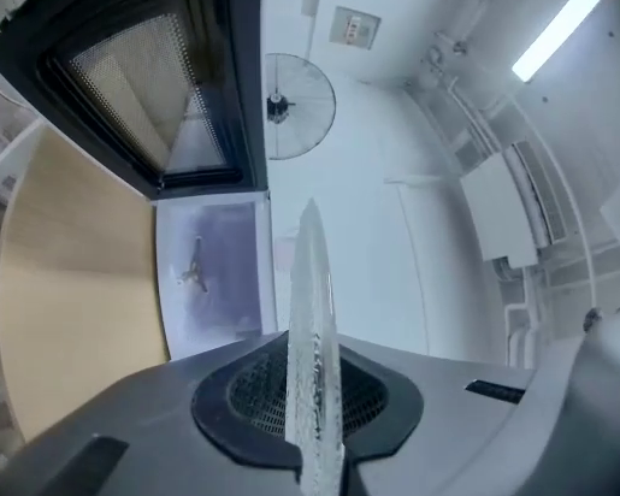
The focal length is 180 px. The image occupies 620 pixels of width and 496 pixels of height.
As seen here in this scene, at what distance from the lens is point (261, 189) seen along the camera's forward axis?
0.32 m

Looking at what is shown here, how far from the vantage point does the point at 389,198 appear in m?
1.59

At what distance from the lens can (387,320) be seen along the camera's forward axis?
1286 millimetres

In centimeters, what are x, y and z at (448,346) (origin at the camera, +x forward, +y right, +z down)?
(131.8, 124.6, 88.1)

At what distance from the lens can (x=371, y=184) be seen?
1588 mm

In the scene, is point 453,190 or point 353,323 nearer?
point 353,323

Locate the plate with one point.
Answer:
(312, 334)

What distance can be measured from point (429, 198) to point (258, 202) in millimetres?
1972

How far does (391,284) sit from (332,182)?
979mm

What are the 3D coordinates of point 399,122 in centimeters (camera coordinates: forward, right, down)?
(197.9, 119.5, -163.8)

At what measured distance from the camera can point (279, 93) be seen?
100.7 centimetres

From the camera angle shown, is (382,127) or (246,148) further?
(382,127)

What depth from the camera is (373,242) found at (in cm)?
143.4

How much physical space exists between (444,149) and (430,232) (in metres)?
1.37

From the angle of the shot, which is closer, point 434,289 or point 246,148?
point 246,148

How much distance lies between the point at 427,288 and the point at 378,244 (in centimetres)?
59.2

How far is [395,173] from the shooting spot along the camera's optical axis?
1.69 m

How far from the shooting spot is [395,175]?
5.511 feet
